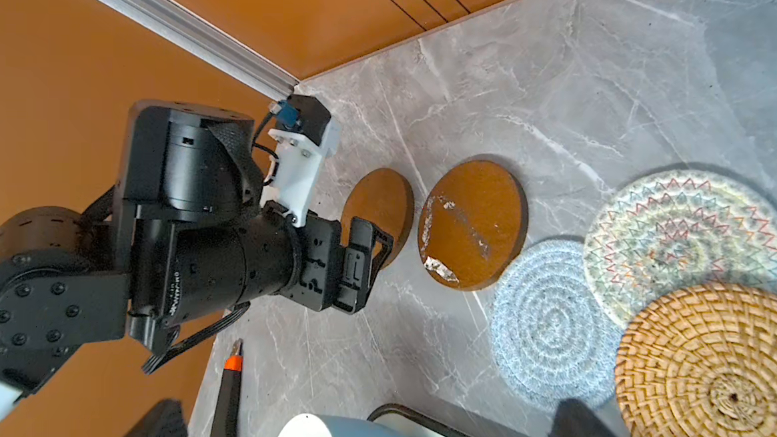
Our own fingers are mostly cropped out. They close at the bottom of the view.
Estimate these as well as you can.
> From fingertips to the tan rattan coaster seen at (751, 407), what's the distance?
23.6 centimetres.
